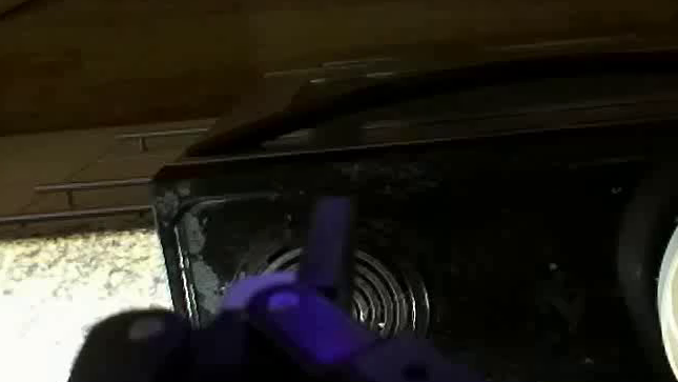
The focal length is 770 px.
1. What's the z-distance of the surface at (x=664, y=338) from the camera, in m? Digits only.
0.664
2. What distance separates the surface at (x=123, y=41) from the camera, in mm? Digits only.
1560
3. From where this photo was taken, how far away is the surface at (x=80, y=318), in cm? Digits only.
81.3
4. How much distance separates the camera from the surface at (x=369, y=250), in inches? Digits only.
28.1
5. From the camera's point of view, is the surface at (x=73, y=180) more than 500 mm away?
Yep
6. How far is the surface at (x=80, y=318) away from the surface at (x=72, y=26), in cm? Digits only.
90.8
